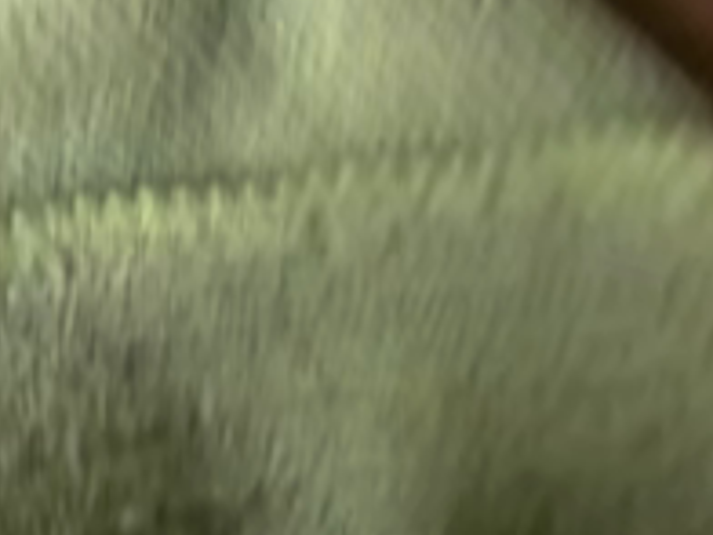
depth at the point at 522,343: 11 centimetres
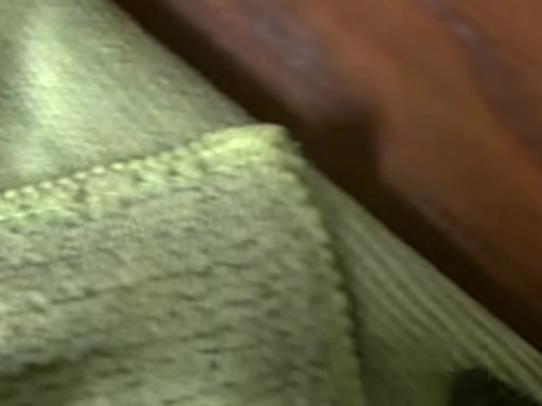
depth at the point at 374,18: 11 centimetres
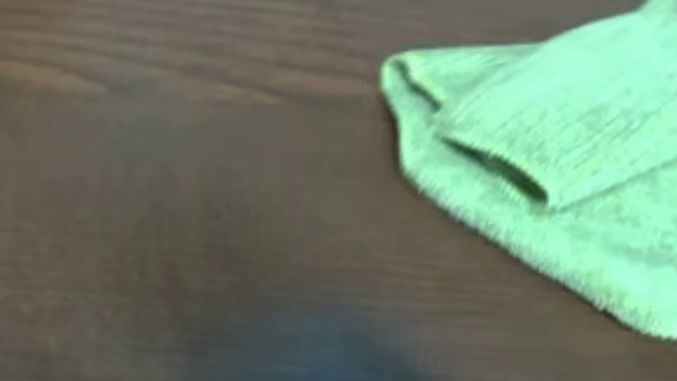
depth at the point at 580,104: 32 centimetres
